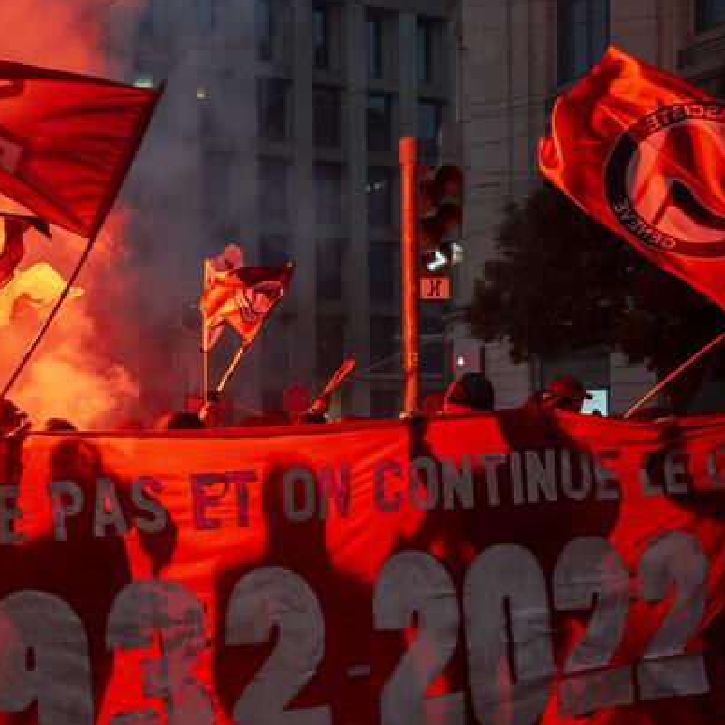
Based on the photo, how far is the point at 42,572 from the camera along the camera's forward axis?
4.43m

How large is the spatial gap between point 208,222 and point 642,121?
35824mm

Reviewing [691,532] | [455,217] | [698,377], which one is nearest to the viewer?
[691,532]

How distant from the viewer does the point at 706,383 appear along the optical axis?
20.5m

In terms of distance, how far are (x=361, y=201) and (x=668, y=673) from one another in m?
40.7

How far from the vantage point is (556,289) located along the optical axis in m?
17.0

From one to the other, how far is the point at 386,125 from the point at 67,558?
42946mm

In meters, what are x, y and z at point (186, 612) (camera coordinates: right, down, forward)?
(-0.61, 0.87, 4.65)

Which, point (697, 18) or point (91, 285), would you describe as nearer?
point (697, 18)

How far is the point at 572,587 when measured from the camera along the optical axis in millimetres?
5373

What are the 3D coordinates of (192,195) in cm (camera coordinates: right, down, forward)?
(-515, -503, 4095)

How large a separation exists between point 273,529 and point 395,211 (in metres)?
42.6

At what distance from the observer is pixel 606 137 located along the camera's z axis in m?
5.99

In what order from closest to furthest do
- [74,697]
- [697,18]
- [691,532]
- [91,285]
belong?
[74,697] < [691,532] < [697,18] < [91,285]

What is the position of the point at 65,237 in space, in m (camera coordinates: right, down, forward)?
(-6.05, -2.55, 27.54)

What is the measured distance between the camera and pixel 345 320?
45269mm

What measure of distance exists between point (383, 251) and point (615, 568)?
41.2 meters

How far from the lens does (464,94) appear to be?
26.2 m

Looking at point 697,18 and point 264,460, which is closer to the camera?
point 264,460

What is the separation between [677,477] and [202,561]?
211 cm

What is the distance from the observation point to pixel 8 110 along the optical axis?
16.4 feet

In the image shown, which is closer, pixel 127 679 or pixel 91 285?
pixel 127 679

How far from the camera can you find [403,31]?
4616cm
